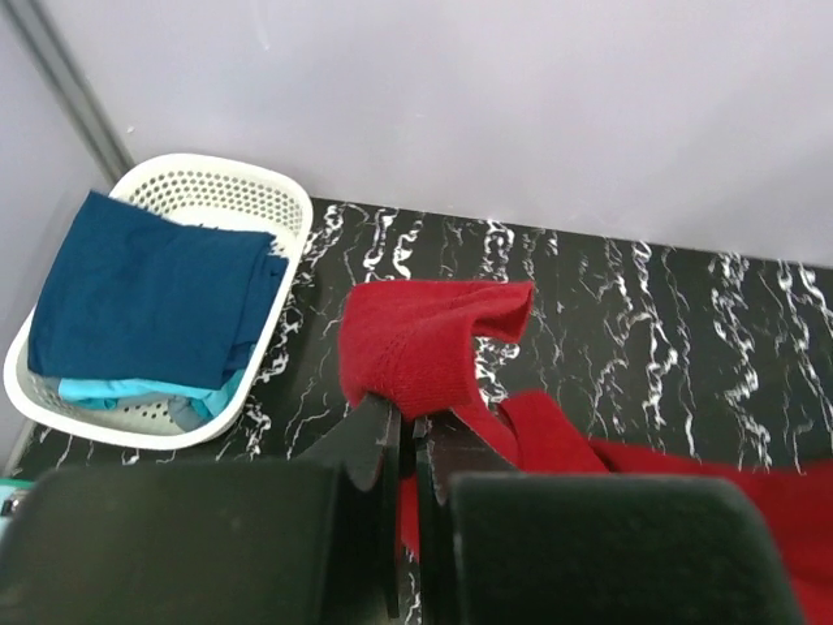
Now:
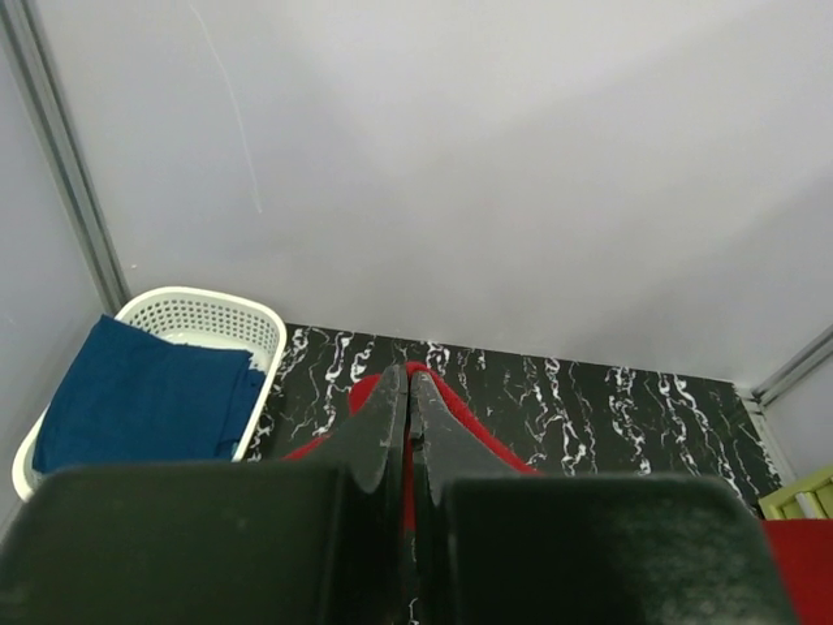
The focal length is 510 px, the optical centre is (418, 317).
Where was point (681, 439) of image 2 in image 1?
[802, 346]
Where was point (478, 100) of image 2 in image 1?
out of view
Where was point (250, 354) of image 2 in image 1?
[272, 237]
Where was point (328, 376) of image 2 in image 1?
[367, 263]
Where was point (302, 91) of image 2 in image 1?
out of view
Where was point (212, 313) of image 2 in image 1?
[227, 186]
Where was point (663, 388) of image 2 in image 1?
[783, 282]
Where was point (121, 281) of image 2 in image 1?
[118, 146]
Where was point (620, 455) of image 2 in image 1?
[720, 363]
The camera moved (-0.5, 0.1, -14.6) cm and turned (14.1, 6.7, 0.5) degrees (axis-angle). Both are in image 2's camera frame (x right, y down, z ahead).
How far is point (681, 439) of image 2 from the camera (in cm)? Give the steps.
In image 1: (802, 346)
Lens distortion: small
With the camera's turn undone = (802, 346) rotated by (-14.1, -6.7, -0.5) degrees = (730, 466)
Shift in x = 730 - 681 = 49 px
Pixels from centre = 730 - 418 = 312 px
Depth = (focal length * move right - pixels from centre * move ahead) / shift = (510 * (-0.5) - 312 * (-14.6)) / 49 = (-255 - (-4555.2)) / 49 = 4300.2 / 49 = 87.8 cm
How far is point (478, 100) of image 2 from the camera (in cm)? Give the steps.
In image 1: out of view, so can't triangulate
Estimated depth ~ 58.6 cm
